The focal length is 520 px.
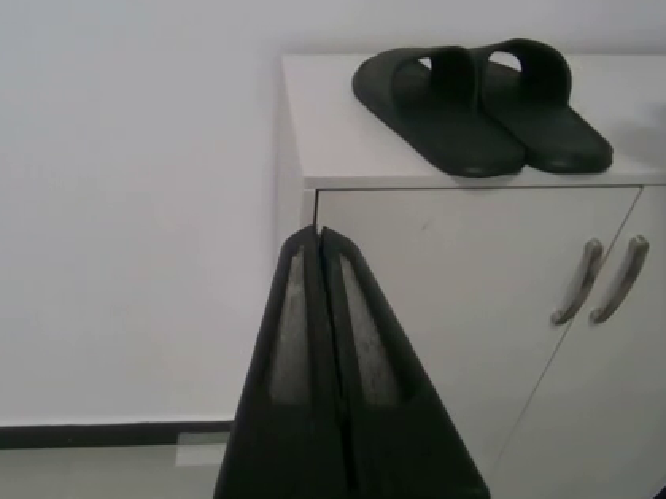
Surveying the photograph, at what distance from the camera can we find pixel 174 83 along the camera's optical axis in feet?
1.67

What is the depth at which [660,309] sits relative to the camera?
0.44 meters

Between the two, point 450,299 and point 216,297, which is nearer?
point 450,299

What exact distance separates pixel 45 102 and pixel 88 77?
0.05 m

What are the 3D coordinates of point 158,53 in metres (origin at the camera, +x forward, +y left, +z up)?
(0.490, 0.170, 0.190)

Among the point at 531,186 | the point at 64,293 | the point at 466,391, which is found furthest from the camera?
the point at 64,293

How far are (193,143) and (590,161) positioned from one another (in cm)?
37.5

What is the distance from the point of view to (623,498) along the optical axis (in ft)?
2.18

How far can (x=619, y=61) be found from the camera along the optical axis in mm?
562

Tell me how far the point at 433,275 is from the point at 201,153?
0.30 m

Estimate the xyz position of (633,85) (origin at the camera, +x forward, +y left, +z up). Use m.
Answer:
(0.504, -0.270, 0.149)

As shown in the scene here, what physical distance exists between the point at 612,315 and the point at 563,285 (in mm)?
65

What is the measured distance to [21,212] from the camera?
21.79 inches

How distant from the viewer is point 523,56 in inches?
16.12

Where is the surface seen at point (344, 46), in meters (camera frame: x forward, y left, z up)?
(0.521, -0.009, 0.200)

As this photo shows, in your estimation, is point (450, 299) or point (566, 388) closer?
point (450, 299)

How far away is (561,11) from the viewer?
54.5 centimetres

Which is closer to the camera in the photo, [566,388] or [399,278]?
[399,278]

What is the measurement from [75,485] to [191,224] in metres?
0.50

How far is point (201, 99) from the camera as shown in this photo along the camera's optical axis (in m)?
0.52

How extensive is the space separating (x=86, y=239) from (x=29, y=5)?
0.833ft

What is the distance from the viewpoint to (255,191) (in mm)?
589

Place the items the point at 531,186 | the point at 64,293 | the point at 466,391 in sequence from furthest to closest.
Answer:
the point at 64,293
the point at 466,391
the point at 531,186
